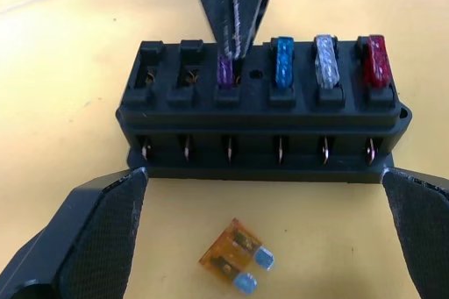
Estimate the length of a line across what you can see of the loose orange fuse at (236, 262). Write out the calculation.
Actual size ~ 1.8 cm
Edges: (222, 280), (257, 237)
Apparent size = sqrt((257 - 222)**2 + (280 - 237)**2) = 55 px
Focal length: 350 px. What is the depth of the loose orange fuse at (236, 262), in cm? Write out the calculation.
Distance = focal length * actual size / apparent size = 350 * 1.8 / 55 = 11.5 cm
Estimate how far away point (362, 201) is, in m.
0.120
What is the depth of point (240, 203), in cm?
12.4
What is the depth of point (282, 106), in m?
0.108
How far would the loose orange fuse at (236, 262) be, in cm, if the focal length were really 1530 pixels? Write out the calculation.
Distance = focal length * actual size / apparent size = 1530 * 1.8 / 55 = 50.1 cm
